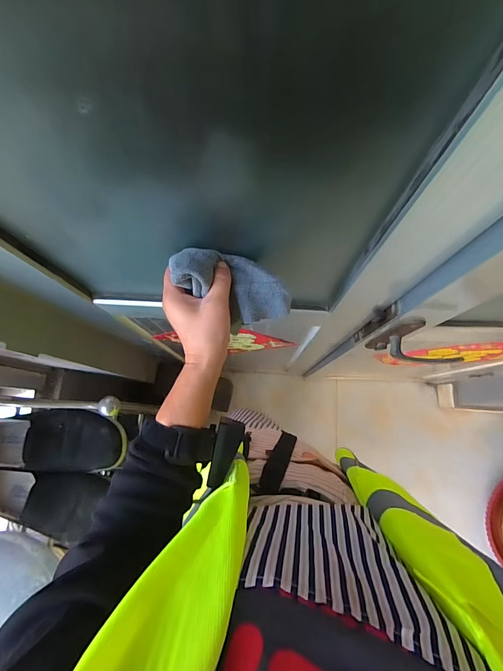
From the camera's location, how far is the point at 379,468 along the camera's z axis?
1.150 meters

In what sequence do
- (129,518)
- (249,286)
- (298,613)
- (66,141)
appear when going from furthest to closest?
(66,141)
(249,286)
(129,518)
(298,613)

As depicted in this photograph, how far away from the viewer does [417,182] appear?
220 millimetres

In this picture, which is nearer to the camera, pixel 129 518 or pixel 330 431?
pixel 129 518

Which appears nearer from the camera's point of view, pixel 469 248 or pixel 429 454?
pixel 469 248

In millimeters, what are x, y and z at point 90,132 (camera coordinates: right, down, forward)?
(-211, -266, 430)

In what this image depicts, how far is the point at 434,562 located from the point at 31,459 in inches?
20.96

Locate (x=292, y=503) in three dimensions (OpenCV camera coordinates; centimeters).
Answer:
(4.8, 19.5, 37.9)

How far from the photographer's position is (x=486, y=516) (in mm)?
1115

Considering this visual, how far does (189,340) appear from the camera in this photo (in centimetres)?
33.5

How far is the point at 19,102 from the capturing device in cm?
34.5

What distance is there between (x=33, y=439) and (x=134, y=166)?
44.2cm

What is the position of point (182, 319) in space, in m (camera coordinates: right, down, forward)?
(-0.070, -0.016, 0.334)

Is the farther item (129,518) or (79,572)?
(129,518)

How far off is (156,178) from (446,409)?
1211mm

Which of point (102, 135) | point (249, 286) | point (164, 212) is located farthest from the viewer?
point (164, 212)

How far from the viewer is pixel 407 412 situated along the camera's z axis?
1.188 meters

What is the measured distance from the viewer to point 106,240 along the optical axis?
477 mm

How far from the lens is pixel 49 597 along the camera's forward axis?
0.722 feet

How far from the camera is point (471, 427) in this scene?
1186 mm

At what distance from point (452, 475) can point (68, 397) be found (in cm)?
125.4

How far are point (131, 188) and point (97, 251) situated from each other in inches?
4.63

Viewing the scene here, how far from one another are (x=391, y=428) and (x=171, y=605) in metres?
1.157
